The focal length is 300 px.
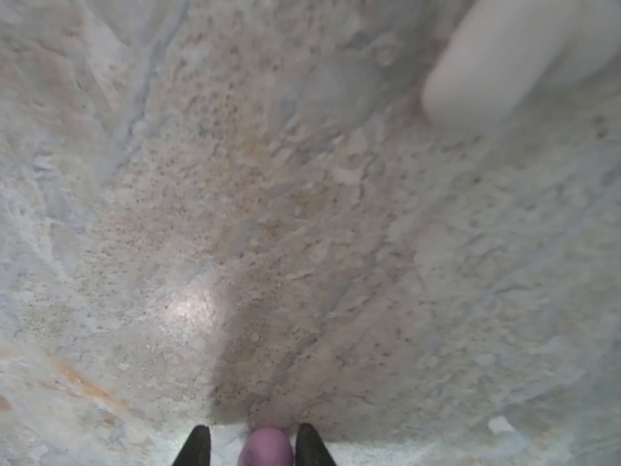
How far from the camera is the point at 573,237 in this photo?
78 mm

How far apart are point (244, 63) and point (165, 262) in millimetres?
48

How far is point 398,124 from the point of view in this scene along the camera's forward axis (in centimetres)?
6.9

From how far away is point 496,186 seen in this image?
0.074 m

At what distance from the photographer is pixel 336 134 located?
0.225 ft

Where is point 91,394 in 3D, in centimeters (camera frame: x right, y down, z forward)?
(-7.5, 5.2, 8.8)

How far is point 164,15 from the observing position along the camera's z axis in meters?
0.060

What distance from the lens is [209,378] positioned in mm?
87

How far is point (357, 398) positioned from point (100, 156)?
0.093 meters

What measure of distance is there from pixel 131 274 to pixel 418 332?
78 millimetres

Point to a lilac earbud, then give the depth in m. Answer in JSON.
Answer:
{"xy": [264, 463], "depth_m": 0.086}

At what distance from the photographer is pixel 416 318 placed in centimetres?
8.3

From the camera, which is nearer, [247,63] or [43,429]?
[247,63]

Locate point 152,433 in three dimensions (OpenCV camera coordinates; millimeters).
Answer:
(-56, 66, 94)

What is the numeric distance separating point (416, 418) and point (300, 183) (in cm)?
7.3

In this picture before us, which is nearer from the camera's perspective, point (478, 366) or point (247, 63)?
point (247, 63)

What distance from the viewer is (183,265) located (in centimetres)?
7.6
